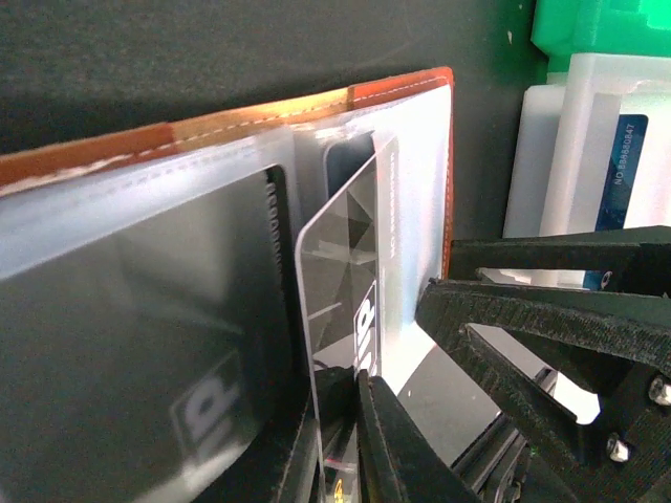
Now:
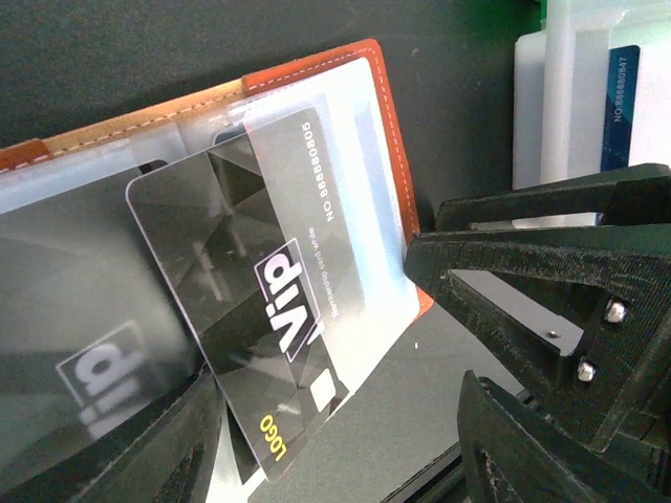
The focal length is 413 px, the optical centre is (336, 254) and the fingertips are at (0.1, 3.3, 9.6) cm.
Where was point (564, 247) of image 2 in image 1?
[614, 318]
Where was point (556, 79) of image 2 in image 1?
[569, 135]
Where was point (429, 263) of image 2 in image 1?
[447, 314]
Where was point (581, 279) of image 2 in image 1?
[630, 354]
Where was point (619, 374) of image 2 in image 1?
[661, 460]
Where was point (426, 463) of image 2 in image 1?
out of view
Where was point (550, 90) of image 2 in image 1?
[563, 145]
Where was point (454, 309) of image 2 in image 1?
[470, 365]
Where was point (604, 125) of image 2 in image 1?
[604, 186]
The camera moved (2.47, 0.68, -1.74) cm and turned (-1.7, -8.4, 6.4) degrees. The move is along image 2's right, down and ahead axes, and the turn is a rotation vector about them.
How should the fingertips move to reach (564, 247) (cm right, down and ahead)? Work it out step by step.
Same point in image 1: (614, 318)
Lens distortion: small
With the camera's turn undone = (614, 318) rotated by (1.7, 8.4, -6.4) degrees = (717, 274)
Shift in x = 717 - 564 = 153 px
Pixels from centre = 717 - 336 = 381 px
Depth = (focal length · move right - pixels from centre · move ahead) / shift = (413 · 2.47 - 381 · (-1.74)) / 153 = (1020.11 - (-662.94)) / 153 = 1683.05 / 153 = 11.0 cm
Right of the camera = (x - centre x) · depth / focal length = (564 - 336) · 11.0 / 413 = 6.1 cm
Down from the camera = (y - centre y) · depth / focal length = (247 - 254) · 11.0 / 413 = -0.2 cm
Offset = (right, down, depth) - fingertips = (6.1, -0.2, 11.0) - (0.1, 3.3, 9.6) = (6.0, -3.5, 1.4) cm
If I closed now, would that point be between the fingertips? no
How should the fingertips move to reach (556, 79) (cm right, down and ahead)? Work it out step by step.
Same point in image 1: (569, 135)
Lens distortion: small
With the camera's turn undone = (569, 135) rotated by (1.7, 8.4, -6.4) degrees = (642, 77)
Shift in x = 642 - 556 = 86 px
Pixels from centre = 642 - 336 = 306 px
Depth = (focal length · move right - pixels from centre · move ahead) / shift = (413 · 2.47 - 306 · (-1.74)) / 86 = (1020.11 - (-532.44)) / 86 = 1552.55 / 86 = 18.1 cm
Right of the camera ≈ 9.8 cm
Down from the camera ≈ -7.8 cm
Offset = (right, down, depth) - fingertips = (9.8, -7.8, 18.1) - (0.1, 3.3, 9.6) = (9.7, -11.1, 8.5) cm
If I closed now, would that point be between the fingertips? no
